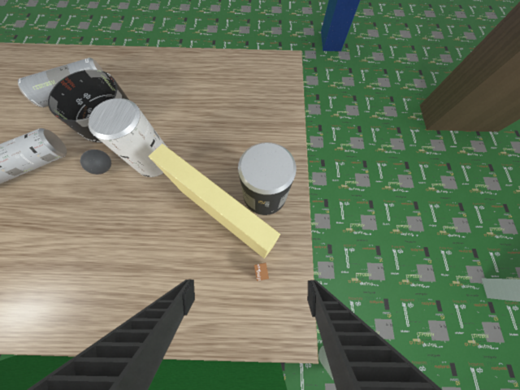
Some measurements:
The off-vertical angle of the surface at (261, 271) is 90 degrees.
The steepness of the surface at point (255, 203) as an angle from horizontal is 90 degrees.
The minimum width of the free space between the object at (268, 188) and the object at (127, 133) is 6 inches.
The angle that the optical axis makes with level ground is 70 degrees.
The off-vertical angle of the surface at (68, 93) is 1 degree.
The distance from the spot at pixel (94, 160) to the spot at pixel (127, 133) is 5 inches.
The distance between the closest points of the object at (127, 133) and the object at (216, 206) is 2 inches.
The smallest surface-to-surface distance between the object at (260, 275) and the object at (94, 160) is 12 inches.
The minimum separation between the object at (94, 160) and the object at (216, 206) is 5 inches.
